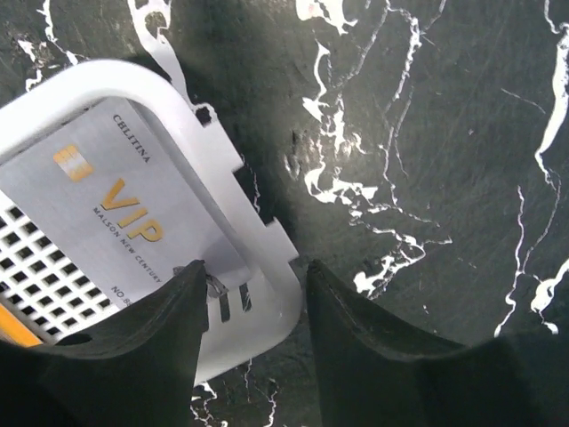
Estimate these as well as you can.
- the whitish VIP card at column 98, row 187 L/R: left
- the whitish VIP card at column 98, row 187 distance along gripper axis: 1.1 cm
